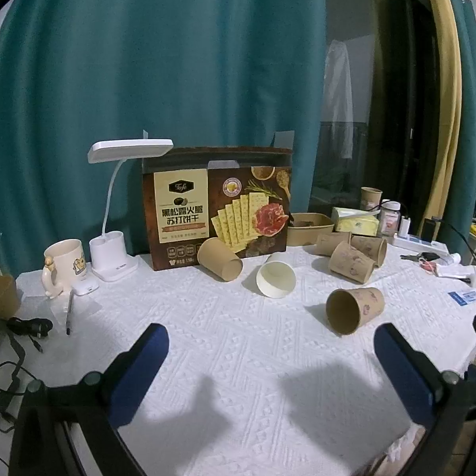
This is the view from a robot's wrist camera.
- What does the white cup seen at (276, 280) measure across? Tell me briefly.
- Something like 7.1 cm.
- Tell me how far into the scene the mug seen at (64, 267) sits, measured from the camera. Answer in a sentence.
- The camera is 36.1 cm from the mug seen at (64, 267).
- Identify the one closer to the camera: the white desk lamp or the printed brown cup seen at (348, 309). Answer in a sentence.
- That's the printed brown cup.
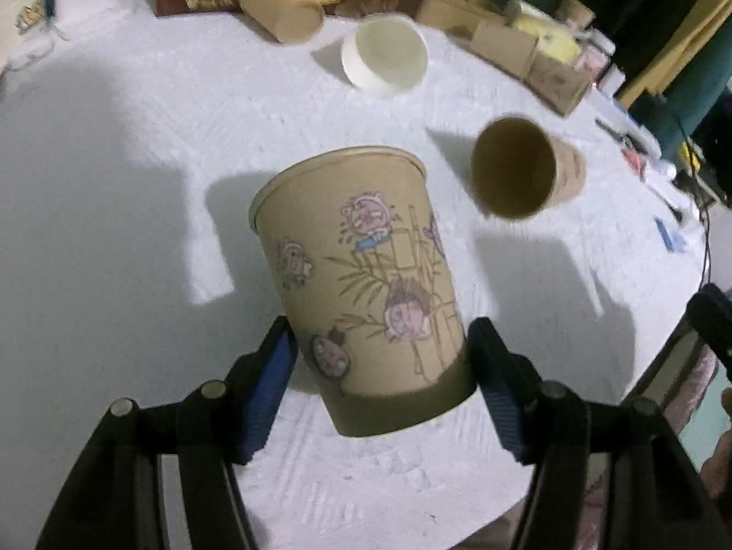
- What does the printed brown cup seen at (346, 230) measure across? Tell me briefly.
- Something like 5.2 cm.
- Tell me how far into the scene the printed brown cup seen at (346, 230) sits, measured from the camera. Answer in a sentence.
- The camera is 9.0 cm from the printed brown cup seen at (346, 230).
